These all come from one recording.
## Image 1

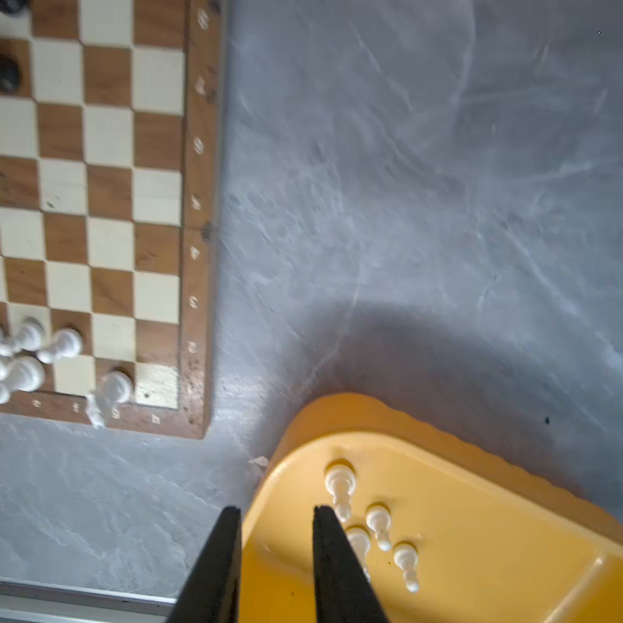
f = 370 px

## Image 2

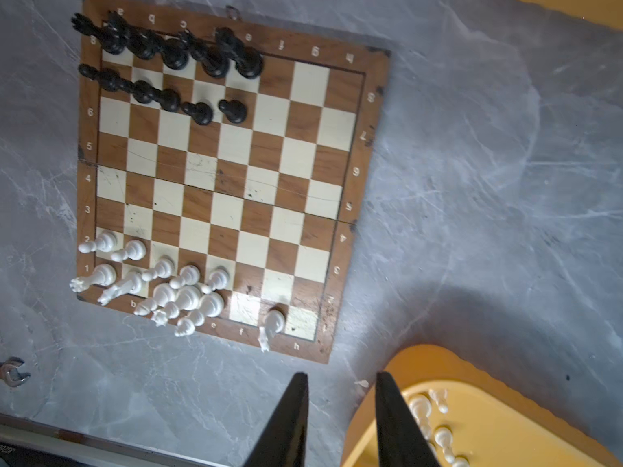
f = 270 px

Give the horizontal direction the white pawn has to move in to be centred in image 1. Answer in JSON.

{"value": "right"}

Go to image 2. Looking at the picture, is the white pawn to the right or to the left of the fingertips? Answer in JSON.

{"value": "left"}

